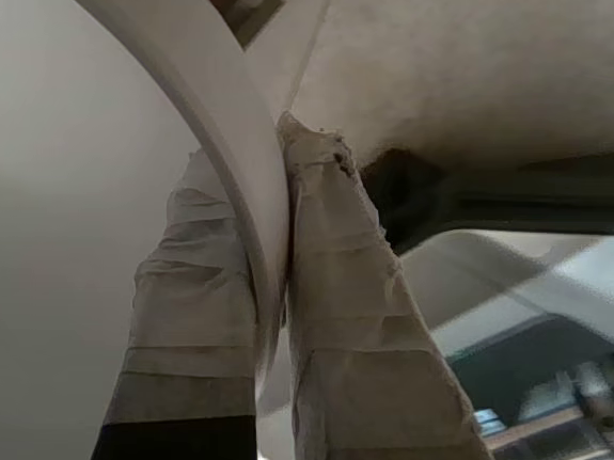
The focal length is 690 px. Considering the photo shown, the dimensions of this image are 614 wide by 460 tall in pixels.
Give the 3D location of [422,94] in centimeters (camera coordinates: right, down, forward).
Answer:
(10.8, -13.1, 67.3)

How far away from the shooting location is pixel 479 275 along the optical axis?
0.468 meters

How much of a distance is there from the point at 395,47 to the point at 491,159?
0.469ft

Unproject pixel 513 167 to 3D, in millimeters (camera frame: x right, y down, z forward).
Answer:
(193, -61, 686)

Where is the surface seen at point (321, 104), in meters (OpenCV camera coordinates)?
(0.013, -0.129, 0.707)

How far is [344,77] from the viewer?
2.247 feet

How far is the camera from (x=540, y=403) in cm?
55.7

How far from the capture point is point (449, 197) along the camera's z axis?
0.489 metres

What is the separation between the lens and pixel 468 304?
19.01 inches

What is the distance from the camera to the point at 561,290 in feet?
1.503

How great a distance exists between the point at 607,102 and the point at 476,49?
0.391ft

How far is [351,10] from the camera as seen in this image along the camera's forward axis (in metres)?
0.648

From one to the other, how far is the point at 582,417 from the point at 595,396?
0.062ft

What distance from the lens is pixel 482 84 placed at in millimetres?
652

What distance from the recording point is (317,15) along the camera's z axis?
0.657 m
